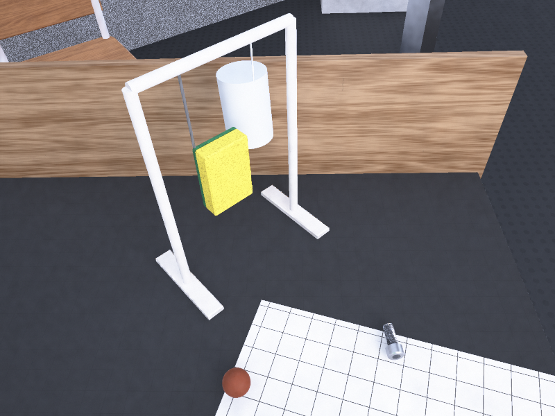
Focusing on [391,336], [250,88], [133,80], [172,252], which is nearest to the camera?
[133,80]

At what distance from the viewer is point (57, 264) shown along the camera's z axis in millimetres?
826

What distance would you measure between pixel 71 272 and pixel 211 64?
1.439 feet

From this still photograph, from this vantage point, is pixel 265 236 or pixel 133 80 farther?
pixel 265 236

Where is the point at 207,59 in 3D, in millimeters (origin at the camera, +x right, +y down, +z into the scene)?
(-84, -178, 553)

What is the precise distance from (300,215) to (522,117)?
1.72 metres

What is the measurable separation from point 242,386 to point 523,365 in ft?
1.33

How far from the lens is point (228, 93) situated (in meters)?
0.65

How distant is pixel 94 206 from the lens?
92.3 centimetres

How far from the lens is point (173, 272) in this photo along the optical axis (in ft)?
2.59

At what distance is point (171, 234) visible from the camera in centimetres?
67.8

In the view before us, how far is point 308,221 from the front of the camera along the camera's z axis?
0.86m

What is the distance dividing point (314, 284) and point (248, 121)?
29.5 centimetres

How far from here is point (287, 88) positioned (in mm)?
689

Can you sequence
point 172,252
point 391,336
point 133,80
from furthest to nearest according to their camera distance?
point 172,252, point 391,336, point 133,80

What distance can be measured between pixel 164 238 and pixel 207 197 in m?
0.23

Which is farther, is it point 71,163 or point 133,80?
point 71,163

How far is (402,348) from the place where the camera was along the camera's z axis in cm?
66.8

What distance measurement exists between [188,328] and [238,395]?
0.484 feet

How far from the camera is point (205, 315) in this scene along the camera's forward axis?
2.419ft

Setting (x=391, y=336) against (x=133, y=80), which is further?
(x=391, y=336)

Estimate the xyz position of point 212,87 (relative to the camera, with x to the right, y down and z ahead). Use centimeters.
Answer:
(-11.6, -21.6, 82.2)

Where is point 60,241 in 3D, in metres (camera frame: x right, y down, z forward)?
(-0.407, 0.063, 0.863)
